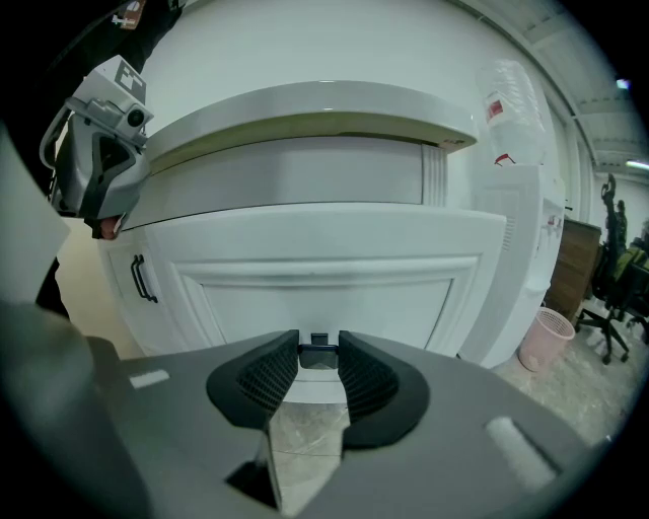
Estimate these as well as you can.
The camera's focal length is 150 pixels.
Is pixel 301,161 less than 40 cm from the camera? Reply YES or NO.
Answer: YES
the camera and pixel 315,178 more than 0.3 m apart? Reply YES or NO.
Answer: NO
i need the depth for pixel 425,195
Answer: Roughly 19.7 cm.
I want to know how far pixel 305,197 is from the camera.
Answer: Looks like 20.5 cm.
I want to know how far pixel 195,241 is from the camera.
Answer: Roughly 21.8 cm from the viewpoint.
